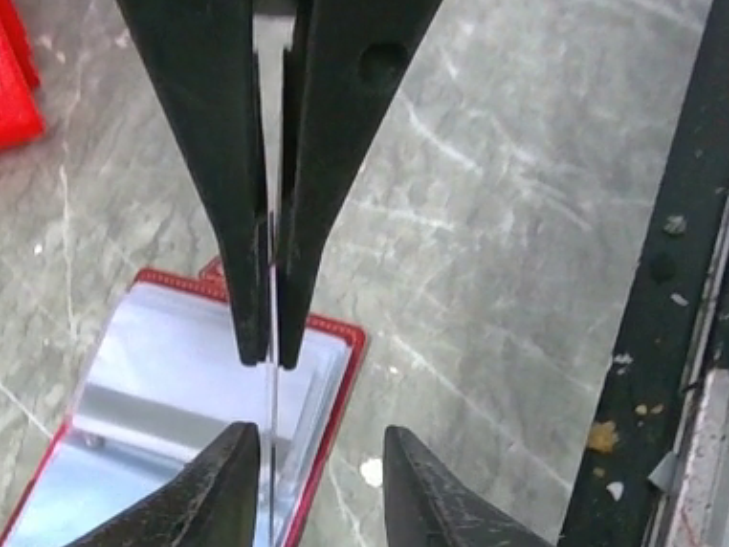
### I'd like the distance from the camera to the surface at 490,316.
316mm

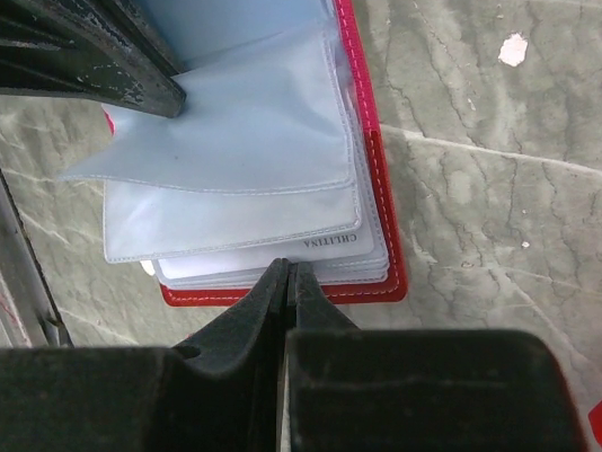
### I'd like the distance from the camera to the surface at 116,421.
31mm

